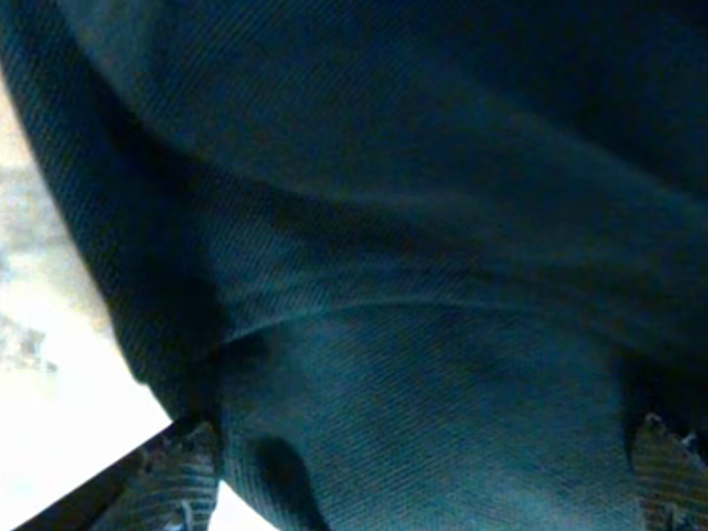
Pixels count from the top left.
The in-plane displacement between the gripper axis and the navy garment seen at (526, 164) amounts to 1.6 centimeters right and 3.9 centimeters up.
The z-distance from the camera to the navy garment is 9.6 centimeters.
